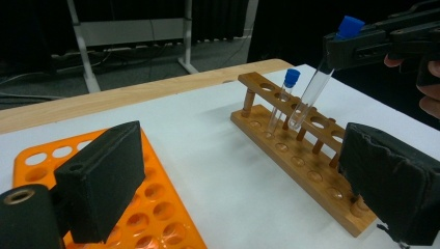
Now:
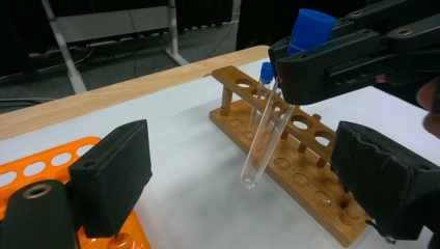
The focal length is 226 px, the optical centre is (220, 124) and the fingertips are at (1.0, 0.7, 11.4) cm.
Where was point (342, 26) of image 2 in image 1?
[367, 28]
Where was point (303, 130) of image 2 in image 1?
[320, 128]
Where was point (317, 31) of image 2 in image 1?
[353, 28]
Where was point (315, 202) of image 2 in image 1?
[328, 196]
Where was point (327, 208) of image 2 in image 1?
[338, 201]
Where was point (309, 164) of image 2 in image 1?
[323, 164]
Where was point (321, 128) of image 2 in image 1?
[336, 128]
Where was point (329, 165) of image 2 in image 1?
[338, 168]
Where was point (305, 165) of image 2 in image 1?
[319, 164]
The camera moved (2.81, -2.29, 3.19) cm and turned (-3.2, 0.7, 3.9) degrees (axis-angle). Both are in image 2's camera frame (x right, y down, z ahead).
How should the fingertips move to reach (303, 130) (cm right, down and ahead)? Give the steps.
Same point in image 1: (320, 128)
Lens distortion: small
Corrected for the turn = (320, 128) rotated by (3.2, -0.7, -3.9) degrees = (316, 109)
Shift in y = 109 - 130 = -21 px
Pixels from centre = 109 - 124 = -15 px
Depth = (focal length · move down - pixels from centre · move ahead) / shift = (226 · (-2.29) - (-15) · 3.19) / (-21) = (-517.54 - (-47.85)) / (-21) = -469.69 / (-21) = 22.4 cm
Right of the camera = (x - centre x) · depth / focal length = (303 - 220) · 22.4 / 226 = 8.2 cm
Down from the camera = (y - centre y) · depth / focal length = (130 - 124) · 22.4 / 226 = 0.6 cm
From the fingertips = (right, down, depth) - fingertips = (8.2, 0.6, 22.4) - (1.0, 0.7, 11.4) = (7.2, -0.1, 11.0) cm
Between the fingers? no
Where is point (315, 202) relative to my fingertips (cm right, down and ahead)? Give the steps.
Same point in image 1: (328, 196)
Lens distortion: small
Corrected for the turn = (328, 196) rotated by (3.2, -0.7, -3.9) degrees = (327, 175)
Shift in y = 175 - 202 = -27 px
Pixels from centre = 175 - 124 = 51 px
Depth = (focal length · move down - pixels from centre · move ahead) / shift = (226 · (-2.29) - 51 · 3.19) / (-27) = (-517.54 - 162.69) / (-27) = -680.23 / (-27) = 25.2 cm
Right of the camera ≈ 10.8 cm
Down from the camera ≈ 8.7 cm
From the fingertips = (right, down, depth) - fingertips = (10.8, 8.7, 25.2) - (1.0, 0.7, 11.4) = (9.8, 8.0, 13.8) cm
Between the fingers? no
